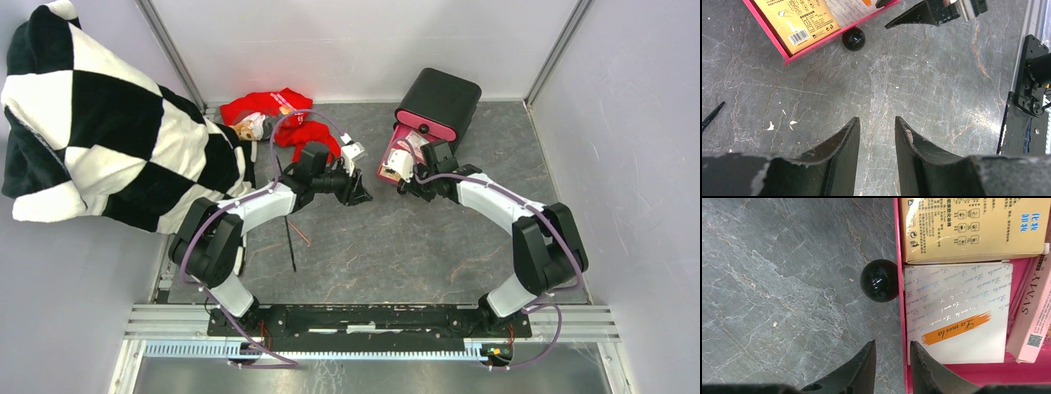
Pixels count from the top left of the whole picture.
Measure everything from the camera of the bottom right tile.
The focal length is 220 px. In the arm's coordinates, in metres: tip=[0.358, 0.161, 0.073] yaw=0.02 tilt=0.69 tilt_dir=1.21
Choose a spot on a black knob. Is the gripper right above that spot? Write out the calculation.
Black knob: pixel (879, 288)
Going straight down, the gripper lands at: (873, 321)
Error right in the image ≈ -0.005 m, after correcting for the viewing angle (in raw pixels, the point is right of the landing spot)
Error up in the image ≈ 0.037 m
Image right, in the arm's axes = (cos(yaw), sin(yaw)) = (cos(0.02), sin(0.02)) = (1.000, 0.020)
Image up, in the arm's axes = (-sin(yaw), cos(yaw)) = (-0.020, 1.000)
Move = error right · image right + error up · image up = -0.005 · (1.000, 0.020) + 0.037 · (-0.020, 1.000) = (-0.006, 0.037) m
New position = tip + move = (0.358, 0.161) + (-0.006, 0.037) = (0.352, 0.198) m
Length of the move = √((-0.006)² + 0.037²) = 0.037 m
Lined up (within 0.02 m)? 0.037 ≥ 0.02, so no
